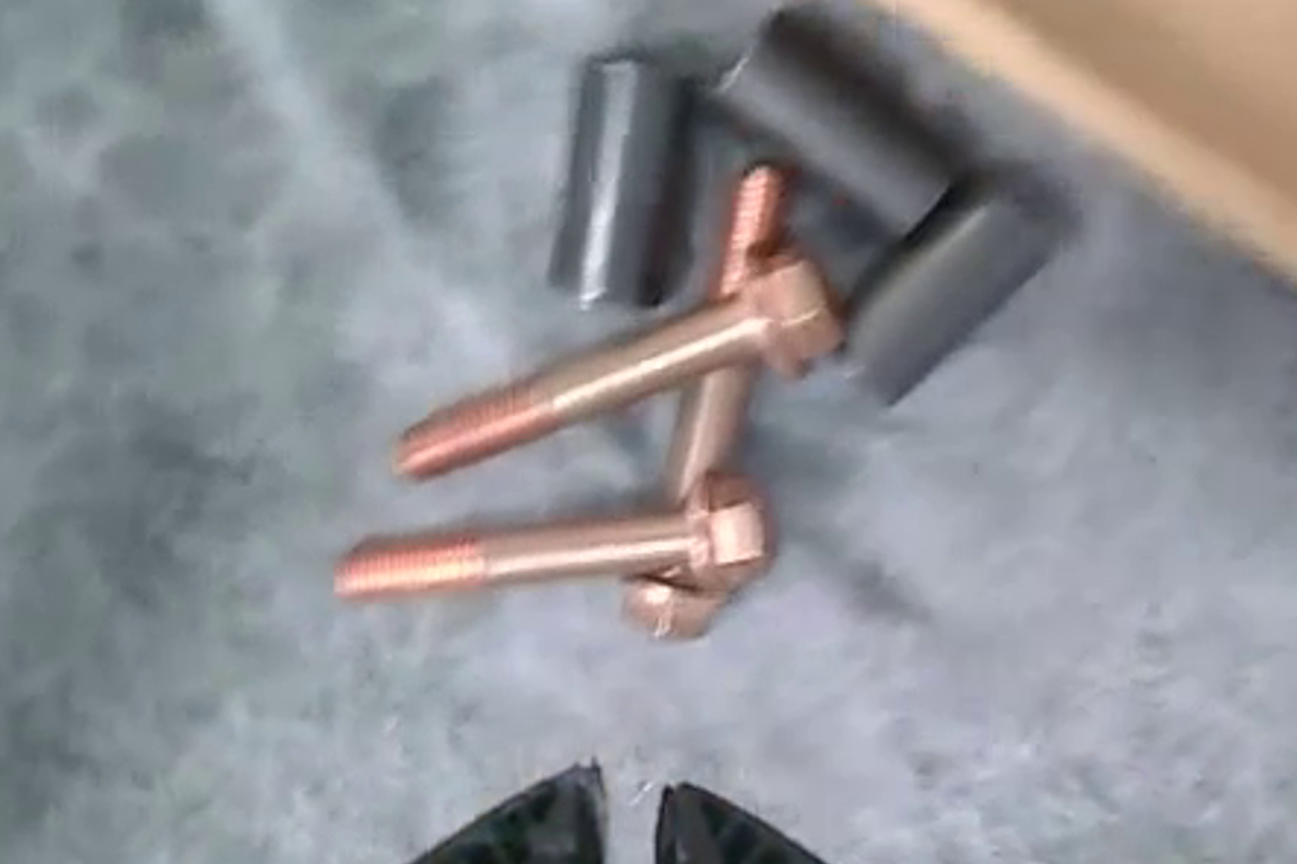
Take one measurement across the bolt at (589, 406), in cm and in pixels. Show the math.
Actual size ≈ 6.8 cm
Edges: (439, 474), (829, 298)
Size in pixels = √((829 - 439)² + (474 - 298)²) = 428 px
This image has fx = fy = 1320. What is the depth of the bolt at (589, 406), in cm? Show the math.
Depth = focal length × actual size / size in pixels = 1320 × 6.8 / 428 = 21.0 cm
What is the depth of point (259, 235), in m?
0.203
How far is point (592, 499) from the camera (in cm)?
21.6
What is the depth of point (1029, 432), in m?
0.213
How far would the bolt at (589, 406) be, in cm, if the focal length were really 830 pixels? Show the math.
Depth = focal length × actual size / size in pixels = 830 × 6.8 / 428 = 13.2 cm
